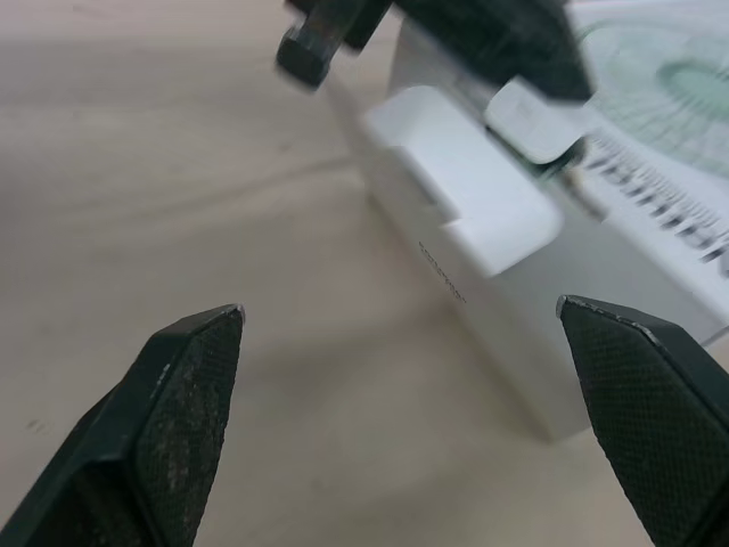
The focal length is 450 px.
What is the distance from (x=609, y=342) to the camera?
82 millimetres

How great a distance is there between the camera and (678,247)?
0.125 meters

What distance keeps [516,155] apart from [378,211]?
9.9 centimetres

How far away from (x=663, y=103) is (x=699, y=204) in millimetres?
56

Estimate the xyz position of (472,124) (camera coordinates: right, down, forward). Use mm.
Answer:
(35, -51, 146)

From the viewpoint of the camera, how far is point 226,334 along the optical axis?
0.297 feet

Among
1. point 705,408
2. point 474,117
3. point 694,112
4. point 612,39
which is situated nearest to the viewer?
point 705,408

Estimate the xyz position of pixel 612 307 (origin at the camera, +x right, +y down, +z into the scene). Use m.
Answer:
(0.049, 0.005, 0.089)

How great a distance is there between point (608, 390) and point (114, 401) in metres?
0.081

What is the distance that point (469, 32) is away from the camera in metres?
0.136

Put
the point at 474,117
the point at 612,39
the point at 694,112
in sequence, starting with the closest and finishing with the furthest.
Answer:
the point at 474,117 → the point at 694,112 → the point at 612,39

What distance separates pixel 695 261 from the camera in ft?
0.399

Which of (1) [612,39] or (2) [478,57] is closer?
(2) [478,57]

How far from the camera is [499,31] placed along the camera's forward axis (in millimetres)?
134

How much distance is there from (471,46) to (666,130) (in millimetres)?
81

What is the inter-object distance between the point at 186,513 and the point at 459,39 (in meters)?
0.141

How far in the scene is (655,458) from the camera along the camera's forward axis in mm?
68

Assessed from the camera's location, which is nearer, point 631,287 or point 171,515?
point 171,515

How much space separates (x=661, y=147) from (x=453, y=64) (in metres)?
0.077

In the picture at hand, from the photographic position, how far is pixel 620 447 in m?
0.078

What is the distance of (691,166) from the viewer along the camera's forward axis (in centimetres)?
14.9

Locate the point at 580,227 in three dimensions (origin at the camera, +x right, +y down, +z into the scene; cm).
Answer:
(6.3, -1.6, 13.3)

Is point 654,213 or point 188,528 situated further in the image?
point 654,213
